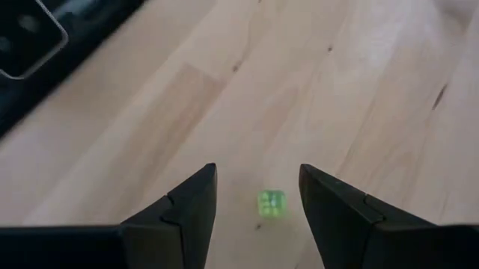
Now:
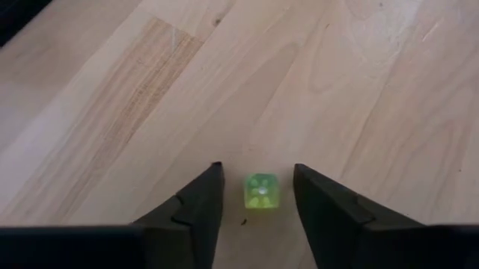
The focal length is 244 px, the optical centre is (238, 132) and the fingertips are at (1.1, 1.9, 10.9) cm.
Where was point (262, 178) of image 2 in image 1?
[272, 193]
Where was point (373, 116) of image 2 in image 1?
[355, 145]
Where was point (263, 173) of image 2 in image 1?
[272, 190]
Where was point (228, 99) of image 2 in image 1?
[245, 131]
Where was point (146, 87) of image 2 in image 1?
[181, 120]
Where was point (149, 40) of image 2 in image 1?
[182, 82]
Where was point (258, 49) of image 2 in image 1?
[268, 91]
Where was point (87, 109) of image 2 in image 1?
[136, 136]
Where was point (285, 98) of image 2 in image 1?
[289, 131]
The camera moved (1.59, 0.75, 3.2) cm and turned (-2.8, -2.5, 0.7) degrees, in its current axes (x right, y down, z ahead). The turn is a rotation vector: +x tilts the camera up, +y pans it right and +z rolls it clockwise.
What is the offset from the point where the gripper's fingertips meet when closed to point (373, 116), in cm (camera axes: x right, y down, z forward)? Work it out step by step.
Same point in image 1: (355, 145)
Lens distortion: small
Without the rotation = (355, 145) rotated by (2.8, 2.5, -0.7) degrees = (368, 132)
Parallax in y = 132 − 116 = 16 px
Pixels from centre = 132 − 132 = 0 px
Depth = (focal length × move down − pixels from centre × move ahead) ÷ parallax = (244 × 0.75 − 0 × 3.2) ÷ 16 = (183 − 0) ÷ 16 = 183 ÷ 16 = 11.4 cm
Right of the camera = (x − centre x) × depth ÷ focal length = (373 − 238) × 11.4 ÷ 244 = 6.3 cm
Down from the camera = (y − centre y) × depth ÷ focal length = (116 − 132) × 11.4 ÷ 244 = -0.7 cm
From the fingertips = (right, down, depth) − fingertips = (6.3, -0.7, 11.4) − (1.1, 1.9, 10.9) = (5.2, -2.6, 0.5) cm
Between the fingers? no
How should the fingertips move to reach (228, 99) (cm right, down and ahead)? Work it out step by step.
Same point in image 1: (245, 131)
Lens distortion: small
Without the rotation = (245, 131) rotated by (2.8, 2.5, -0.7) degrees = (256, 119)
Parallax in x = 256 − 228 = 28 px
Pixels from centre = 256 − 238 = 18 px
Depth = (focal length × move right − pixels from centre × move ahead) ÷ parallax = (244 × 1.59 − 18 × 3.2) ÷ 28 = (387.96 − 57.6) ÷ 28 = 330.36 ÷ 28 = 11.8 cm
Right of the camera = (x − centre x) × depth ÷ focal length = (228 − 238) × 11.8 ÷ 244 = -0.5 cm
Down from the camera = (y − centre y) × depth ÷ focal length = (99 − 132) × 11.8 ÷ 244 = -1.6 cm
From the fingertips = (right, down, depth) − fingertips = (-0.5, -1.6, 11.8) − (1.1, 1.9, 10.9) = (-1.6, -3.5, 0.9) cm
Between the fingers? no
